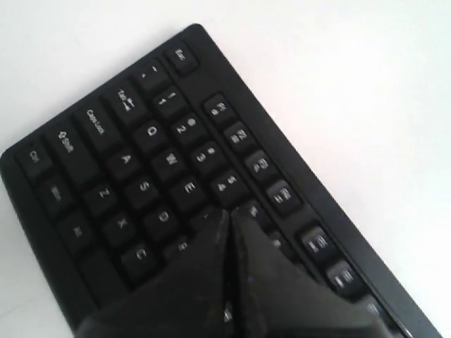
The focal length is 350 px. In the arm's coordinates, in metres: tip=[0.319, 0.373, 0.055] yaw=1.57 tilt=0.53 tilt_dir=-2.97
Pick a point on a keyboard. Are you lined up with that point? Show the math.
Keyboard: at (115, 184)
Spot straight below the gripper: (237, 237)
Gap right in the picture ≈ -0.063 m
Gap up in the picture ≈ 0.027 m
Picture right, in the arm's axes = (cos(yaw), sin(yaw)) = (cos(1.57), sin(1.57)) = (0.001, 1.000)
Picture up, in the arm's axes = (-sin(yaw), cos(yaw)) = (-1.000, 0.001)
Move = gap right · picture right + gap up · picture up = -0.063 · (0.001, 1.000) + 0.027 · (-1.000, 0.001) = (-0.027, -0.063) m
Target = tip + move = (0.319, 0.373) + (-0.027, -0.063) = (0.292, 0.310) m
Distance to move = √((-0.027)² + (-0.063)²) = 0.069 m
Lined up (within 0.02 m)? 0.069 ≥ 0.02, so no
